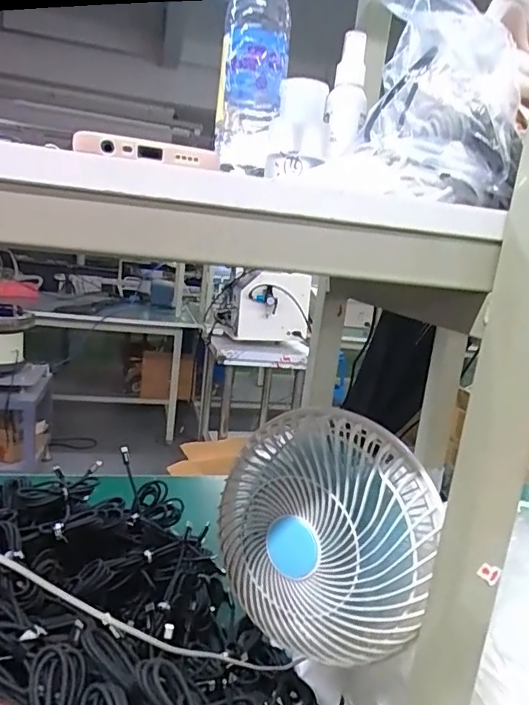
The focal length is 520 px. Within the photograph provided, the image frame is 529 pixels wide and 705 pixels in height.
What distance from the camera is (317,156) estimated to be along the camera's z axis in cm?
45.8

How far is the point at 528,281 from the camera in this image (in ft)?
0.965

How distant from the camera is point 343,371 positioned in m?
0.843

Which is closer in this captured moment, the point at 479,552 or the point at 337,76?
the point at 479,552

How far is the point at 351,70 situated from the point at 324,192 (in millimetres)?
111

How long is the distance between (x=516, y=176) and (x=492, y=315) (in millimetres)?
82

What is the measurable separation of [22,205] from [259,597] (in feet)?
1.180

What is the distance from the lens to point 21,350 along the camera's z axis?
2.358 meters

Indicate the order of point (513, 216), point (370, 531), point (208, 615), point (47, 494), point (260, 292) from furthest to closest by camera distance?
point (260, 292) > point (47, 494) > point (208, 615) > point (370, 531) > point (513, 216)

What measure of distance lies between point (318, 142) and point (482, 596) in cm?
38.2

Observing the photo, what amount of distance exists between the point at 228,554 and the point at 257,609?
0.053 metres

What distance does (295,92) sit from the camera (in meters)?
0.442

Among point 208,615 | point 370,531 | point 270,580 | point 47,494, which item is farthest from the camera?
point 47,494

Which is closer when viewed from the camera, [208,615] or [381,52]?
[381,52]

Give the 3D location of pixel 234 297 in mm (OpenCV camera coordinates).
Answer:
(-143, -264, 2496)

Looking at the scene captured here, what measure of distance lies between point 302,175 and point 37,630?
43.2cm

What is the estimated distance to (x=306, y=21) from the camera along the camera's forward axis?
19.24 inches

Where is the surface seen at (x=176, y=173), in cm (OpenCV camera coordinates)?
(-4.6, -9.4, 27.6)

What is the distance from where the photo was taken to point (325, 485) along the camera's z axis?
0.413m

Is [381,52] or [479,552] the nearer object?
[479,552]

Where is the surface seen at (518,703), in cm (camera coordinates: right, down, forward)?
(17.4, 24.0, 35.8)

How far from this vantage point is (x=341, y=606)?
1.318 feet

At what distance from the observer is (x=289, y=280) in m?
2.288
